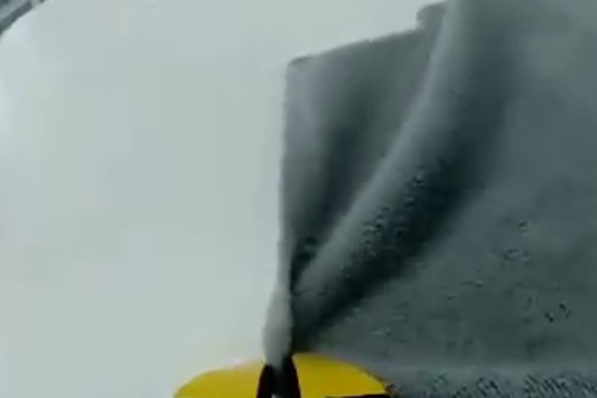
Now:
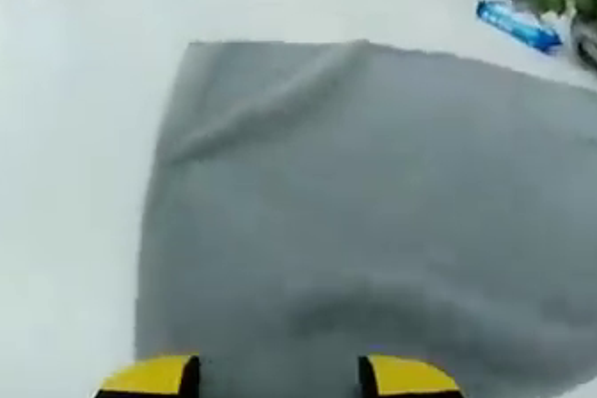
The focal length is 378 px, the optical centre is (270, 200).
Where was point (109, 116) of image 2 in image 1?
[51, 185]
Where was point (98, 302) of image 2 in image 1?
[56, 387]
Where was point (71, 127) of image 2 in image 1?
[24, 208]
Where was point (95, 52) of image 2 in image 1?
[41, 113]
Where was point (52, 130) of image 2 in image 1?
[11, 217]
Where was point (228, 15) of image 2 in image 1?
[159, 14]
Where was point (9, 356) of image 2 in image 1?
out of view
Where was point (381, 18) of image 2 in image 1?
out of view
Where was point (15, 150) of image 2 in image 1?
out of view
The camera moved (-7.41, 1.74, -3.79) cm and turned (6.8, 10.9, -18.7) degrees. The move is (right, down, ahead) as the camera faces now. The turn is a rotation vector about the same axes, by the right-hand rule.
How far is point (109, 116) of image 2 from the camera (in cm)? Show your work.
Match in image 1: (51, 185)
Lens distortion: too large to triangulate
Depth ≈ 23.9 cm
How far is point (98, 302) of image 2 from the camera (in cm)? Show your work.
Match in image 1: (56, 387)
Lens distortion: too large to triangulate
Depth ≈ 14.3 cm
